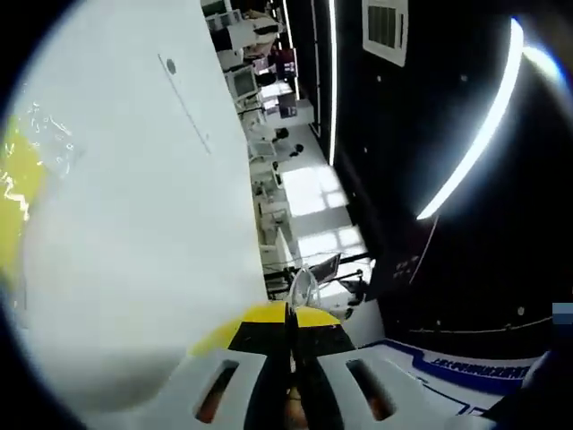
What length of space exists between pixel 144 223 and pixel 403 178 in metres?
3.386

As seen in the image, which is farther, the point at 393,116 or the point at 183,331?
the point at 393,116

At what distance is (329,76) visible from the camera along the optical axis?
4.083 metres

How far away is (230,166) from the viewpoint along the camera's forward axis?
1.987ft

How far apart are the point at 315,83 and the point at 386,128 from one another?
3.824 metres

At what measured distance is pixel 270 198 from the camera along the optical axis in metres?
4.775

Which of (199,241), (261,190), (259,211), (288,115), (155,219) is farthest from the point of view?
(259,211)

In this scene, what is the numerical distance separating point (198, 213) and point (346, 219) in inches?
201.48

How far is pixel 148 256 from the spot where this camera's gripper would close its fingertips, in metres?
0.157

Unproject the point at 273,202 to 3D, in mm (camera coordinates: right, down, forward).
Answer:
(-436, -324, 5026)

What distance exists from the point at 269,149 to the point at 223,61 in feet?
5.270

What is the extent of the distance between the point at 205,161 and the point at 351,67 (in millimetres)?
3969

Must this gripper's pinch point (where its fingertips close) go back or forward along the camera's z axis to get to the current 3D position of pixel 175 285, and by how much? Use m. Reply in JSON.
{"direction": "forward", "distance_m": 0.073}

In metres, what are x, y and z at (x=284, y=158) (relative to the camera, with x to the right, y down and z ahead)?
(-0.110, -1.102, 3.557)

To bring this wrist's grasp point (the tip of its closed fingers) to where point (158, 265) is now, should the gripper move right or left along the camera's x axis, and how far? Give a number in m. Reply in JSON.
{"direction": "left", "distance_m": 0.150}

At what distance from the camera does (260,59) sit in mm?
2254

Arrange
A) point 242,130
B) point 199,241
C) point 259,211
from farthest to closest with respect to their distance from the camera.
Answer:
point 259,211 > point 242,130 > point 199,241

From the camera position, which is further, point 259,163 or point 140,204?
point 259,163

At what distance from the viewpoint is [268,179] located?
4696mm

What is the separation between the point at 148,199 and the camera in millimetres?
181

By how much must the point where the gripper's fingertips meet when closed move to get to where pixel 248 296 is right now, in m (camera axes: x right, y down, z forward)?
(-0.111, 0.173, 0.350)

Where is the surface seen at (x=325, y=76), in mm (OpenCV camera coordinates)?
(1008, -3926, 4260)

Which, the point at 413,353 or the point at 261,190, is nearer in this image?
the point at 413,353

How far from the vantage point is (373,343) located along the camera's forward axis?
3378mm

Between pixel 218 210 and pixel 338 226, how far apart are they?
192.40 inches

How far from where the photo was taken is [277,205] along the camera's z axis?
5.088 m

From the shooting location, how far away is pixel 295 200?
5357 mm
